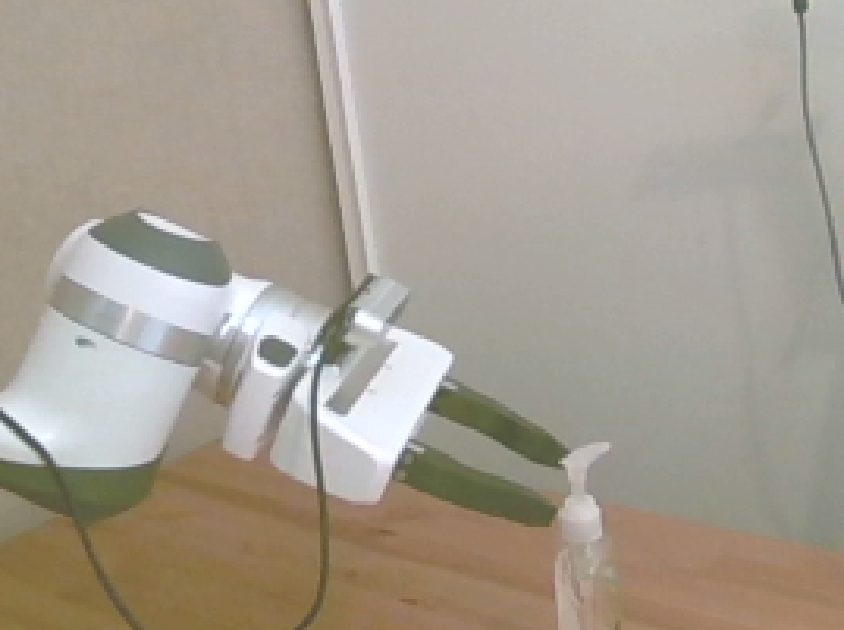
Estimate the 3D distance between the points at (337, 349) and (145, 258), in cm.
15.2
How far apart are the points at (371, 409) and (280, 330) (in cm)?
7.5
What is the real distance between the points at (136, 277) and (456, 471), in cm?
22.1
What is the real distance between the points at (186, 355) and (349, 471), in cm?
11.5
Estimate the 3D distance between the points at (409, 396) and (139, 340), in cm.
18.5
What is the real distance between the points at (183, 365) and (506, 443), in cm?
23.9
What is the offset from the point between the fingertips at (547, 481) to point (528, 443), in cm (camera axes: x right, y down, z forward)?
-0.9, -1.9, 3.9
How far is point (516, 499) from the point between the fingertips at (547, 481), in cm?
5.2
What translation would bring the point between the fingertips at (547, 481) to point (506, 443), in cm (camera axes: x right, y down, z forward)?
-2.4, -1.9, 4.3
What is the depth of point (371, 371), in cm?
81.5
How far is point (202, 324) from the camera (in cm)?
72.2
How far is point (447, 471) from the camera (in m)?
0.752
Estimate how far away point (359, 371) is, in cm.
81.4
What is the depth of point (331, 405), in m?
0.758
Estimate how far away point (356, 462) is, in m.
0.717
